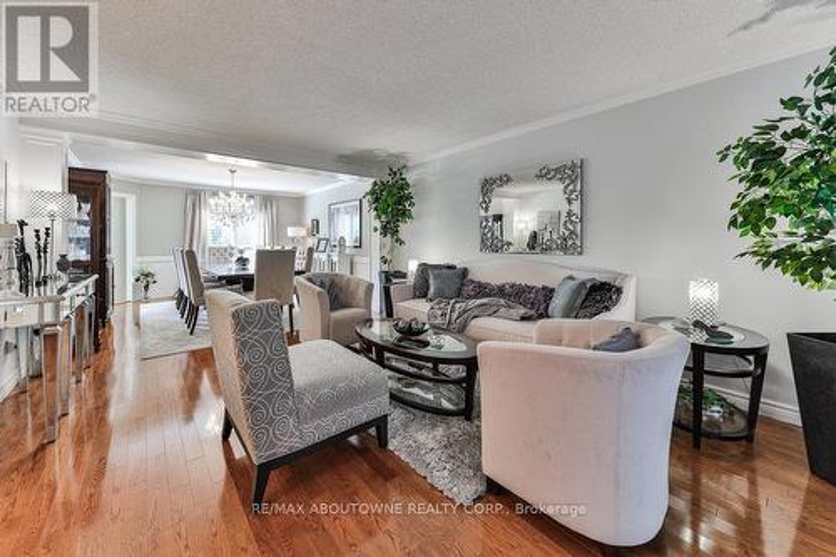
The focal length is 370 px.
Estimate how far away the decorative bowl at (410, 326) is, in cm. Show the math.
Edges: (392, 328), (428, 328)
Actual size ≈ 26.2 cm
Size in the image = 428 - 392 = 36 px
Distance from the camera = focal length * actual size / size in the image = 370 * 26.2 / 36 = 269.3 cm
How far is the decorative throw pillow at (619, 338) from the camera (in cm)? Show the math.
Edges: (591, 347), (640, 336)
Actual size ≈ 19.7 cm
Size in the image = sqrt((640 - 591)^2 + (347 - 336)^2) = 50 px
Distance from the camera = focal length * actual size / size in the image = 370 * 19.7 / 50 = 145.8 cm
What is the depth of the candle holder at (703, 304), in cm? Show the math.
Edges: (706, 278), (706, 324)
Actual size ≈ 29.2 cm
Size in the image = 324 - 278 = 46 px
Distance from the camera = focal length * actual size / size in the image = 370 * 29.2 / 46 = 234.9 cm
